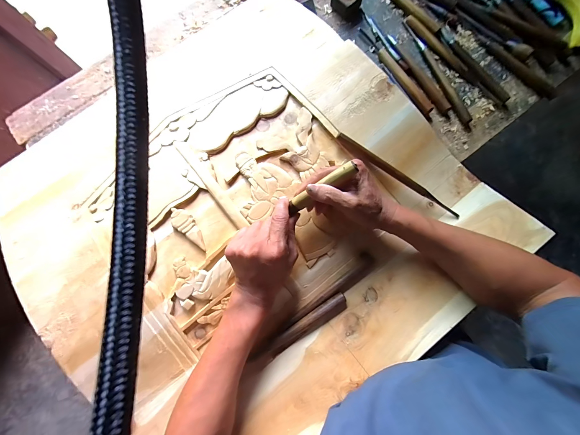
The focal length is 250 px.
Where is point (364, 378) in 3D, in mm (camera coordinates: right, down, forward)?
(111, 239, 369)

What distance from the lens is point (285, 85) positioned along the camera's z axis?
1.389ft

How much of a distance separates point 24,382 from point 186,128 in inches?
44.08

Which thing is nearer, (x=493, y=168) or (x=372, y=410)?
(x=372, y=410)

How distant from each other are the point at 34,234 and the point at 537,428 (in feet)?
2.086

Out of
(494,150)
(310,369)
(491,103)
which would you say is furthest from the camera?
(494,150)

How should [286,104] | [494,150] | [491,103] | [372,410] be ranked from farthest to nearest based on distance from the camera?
[494,150] → [491,103] → [286,104] → [372,410]

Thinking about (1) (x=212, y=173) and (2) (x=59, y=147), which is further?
(2) (x=59, y=147)

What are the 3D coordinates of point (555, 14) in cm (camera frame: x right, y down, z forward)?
(54.9, -41.9, 51.4)

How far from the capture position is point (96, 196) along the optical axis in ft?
1.318

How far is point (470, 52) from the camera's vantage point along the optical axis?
1.705 ft

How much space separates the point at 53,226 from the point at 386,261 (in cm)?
53.7

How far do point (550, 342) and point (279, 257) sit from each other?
295 millimetres

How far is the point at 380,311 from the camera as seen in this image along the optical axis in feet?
1.299

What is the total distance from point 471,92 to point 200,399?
696 millimetres

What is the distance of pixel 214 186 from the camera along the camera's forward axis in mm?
399

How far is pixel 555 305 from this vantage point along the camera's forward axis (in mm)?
288

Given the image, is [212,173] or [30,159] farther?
[30,159]

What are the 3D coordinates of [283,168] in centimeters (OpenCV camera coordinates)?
(-1.0, -8.1, 41.4)

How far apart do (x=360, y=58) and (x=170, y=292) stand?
0.498 meters

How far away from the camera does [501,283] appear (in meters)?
0.319

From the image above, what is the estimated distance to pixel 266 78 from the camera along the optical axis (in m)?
0.430

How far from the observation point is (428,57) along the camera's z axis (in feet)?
1.656
